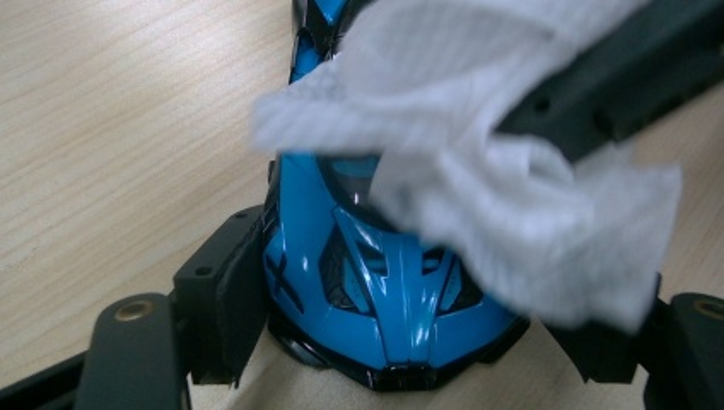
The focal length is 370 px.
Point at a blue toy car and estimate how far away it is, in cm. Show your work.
Position in the image: (383, 313)
Edge pixels: (270, 185), (446, 378)
Apparent size = sqrt((446 - 270)^2 + (378 - 185)^2) = 261 px
True size: about 5.6 cm
Distance from the camera = focal length * true size / apparent size = 370 * 5.6 / 261 = 7.9 cm
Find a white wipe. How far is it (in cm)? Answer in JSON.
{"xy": [554, 226], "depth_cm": 6.0}
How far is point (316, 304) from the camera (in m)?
0.08
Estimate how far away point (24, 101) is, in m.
0.14
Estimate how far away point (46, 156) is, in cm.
12.9
